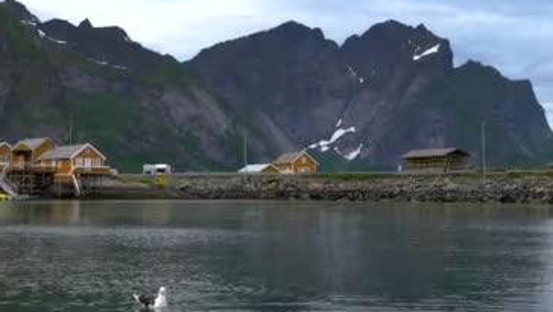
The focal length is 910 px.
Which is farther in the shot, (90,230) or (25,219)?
(25,219)

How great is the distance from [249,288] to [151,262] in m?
9.98

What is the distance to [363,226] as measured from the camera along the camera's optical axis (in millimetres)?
72209

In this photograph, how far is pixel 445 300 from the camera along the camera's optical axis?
32.9 meters

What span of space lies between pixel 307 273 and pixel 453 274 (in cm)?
641

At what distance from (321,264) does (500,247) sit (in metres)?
15.7

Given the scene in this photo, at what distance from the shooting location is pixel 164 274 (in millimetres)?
39133

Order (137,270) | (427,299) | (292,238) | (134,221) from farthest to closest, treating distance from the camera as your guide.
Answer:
(134,221) > (292,238) > (137,270) > (427,299)

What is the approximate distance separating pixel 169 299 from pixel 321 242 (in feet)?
81.5

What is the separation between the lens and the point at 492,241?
59.5 m

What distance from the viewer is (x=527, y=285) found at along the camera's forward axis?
38.0m

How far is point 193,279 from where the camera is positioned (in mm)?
37691

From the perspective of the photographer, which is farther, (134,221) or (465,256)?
(134,221)

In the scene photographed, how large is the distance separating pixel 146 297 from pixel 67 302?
3317 mm

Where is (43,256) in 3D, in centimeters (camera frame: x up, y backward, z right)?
(-508, -4593, -1181)

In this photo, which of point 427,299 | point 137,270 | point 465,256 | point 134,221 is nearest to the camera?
point 427,299

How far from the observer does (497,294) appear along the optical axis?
34916mm

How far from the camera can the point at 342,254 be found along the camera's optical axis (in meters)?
48.6

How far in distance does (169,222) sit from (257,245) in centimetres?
2324

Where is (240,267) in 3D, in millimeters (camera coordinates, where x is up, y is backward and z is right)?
(-5127, -42304, -1656)

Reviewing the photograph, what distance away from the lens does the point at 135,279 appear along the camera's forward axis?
37.4m

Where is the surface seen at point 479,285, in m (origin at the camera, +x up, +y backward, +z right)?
(-5.22, -37.45, 8.19)

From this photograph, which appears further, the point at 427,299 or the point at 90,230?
the point at 90,230
